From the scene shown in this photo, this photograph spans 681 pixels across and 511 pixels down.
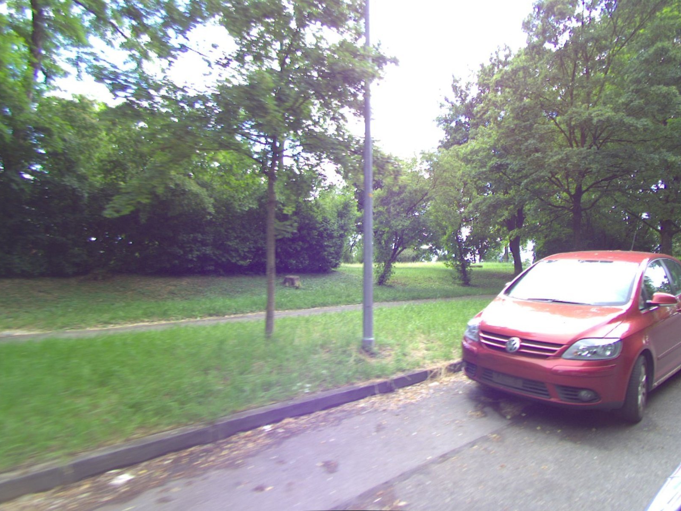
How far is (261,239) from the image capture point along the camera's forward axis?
51.6 feet

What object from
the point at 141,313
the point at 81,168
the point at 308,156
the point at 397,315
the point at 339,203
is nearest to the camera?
the point at 308,156

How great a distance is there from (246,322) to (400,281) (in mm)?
11249

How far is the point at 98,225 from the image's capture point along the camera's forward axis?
46.0 ft

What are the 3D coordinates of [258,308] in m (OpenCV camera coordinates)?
(-2.19, 1.37, 11.42)

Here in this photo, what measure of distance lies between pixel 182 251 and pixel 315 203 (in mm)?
5212

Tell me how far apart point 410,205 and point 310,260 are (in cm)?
470

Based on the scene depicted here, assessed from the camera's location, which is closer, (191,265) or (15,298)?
(15,298)

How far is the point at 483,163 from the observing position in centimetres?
1275

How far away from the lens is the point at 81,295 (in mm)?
11195

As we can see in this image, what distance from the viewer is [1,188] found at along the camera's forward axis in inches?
436

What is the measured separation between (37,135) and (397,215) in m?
11.5

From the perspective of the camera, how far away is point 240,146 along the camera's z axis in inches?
248

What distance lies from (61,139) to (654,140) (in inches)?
619

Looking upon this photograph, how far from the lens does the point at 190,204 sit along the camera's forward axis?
47.7 feet

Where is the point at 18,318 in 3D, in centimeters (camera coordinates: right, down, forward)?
(-670, 125, 910)

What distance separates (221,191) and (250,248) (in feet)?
7.84

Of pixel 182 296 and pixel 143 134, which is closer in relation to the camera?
pixel 143 134

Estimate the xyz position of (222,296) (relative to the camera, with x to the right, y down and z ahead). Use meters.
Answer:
(-3.57, 1.20, 13.05)

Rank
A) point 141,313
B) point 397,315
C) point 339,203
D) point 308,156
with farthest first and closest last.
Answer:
point 339,203 > point 141,313 > point 397,315 > point 308,156

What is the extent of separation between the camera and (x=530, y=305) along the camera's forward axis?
4.43m

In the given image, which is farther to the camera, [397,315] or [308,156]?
[397,315]

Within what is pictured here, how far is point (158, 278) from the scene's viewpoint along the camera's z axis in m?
13.5
